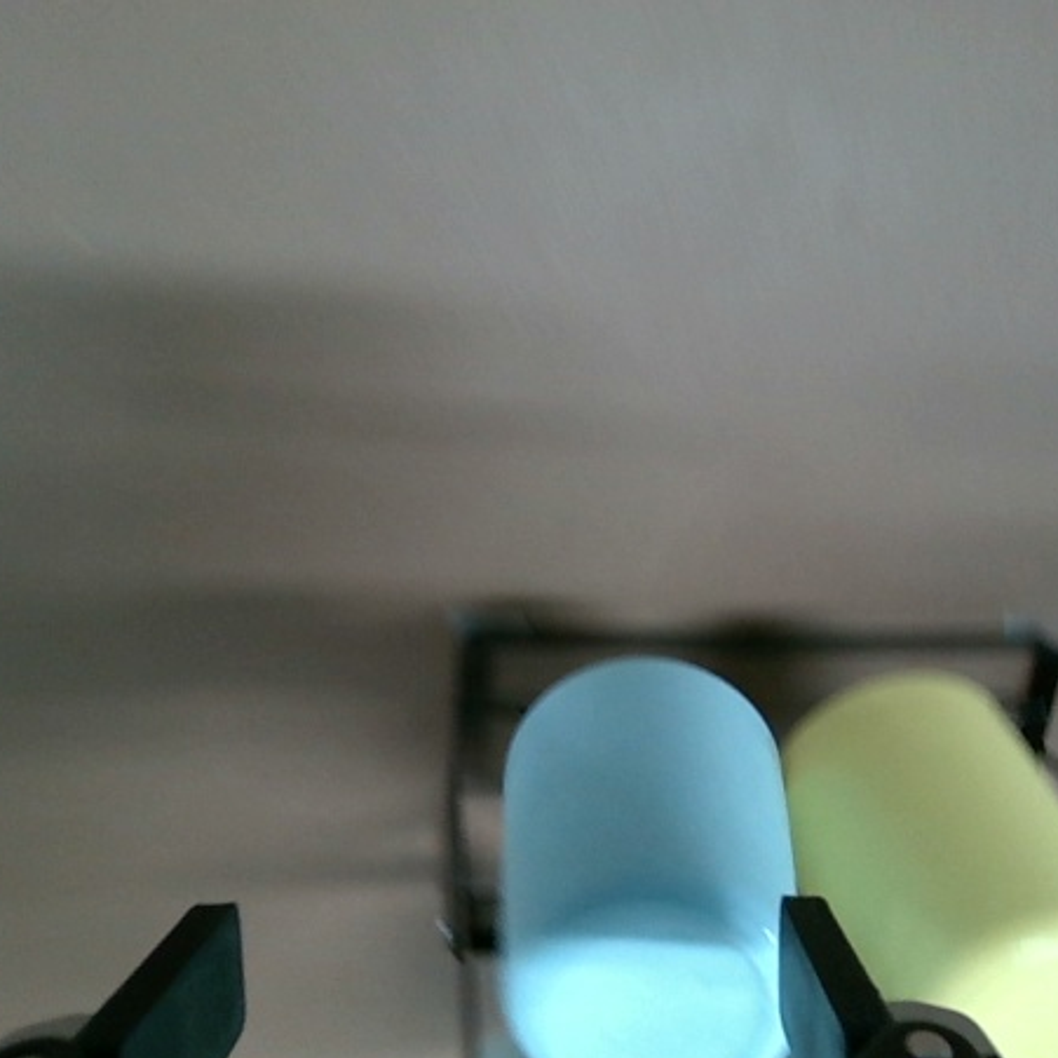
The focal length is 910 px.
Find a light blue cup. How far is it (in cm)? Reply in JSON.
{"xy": [646, 822], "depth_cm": 18.1}
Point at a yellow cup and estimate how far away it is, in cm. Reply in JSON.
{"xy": [970, 890], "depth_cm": 18.4}
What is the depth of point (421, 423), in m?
0.285
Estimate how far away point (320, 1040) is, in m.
0.362
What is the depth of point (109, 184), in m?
0.248
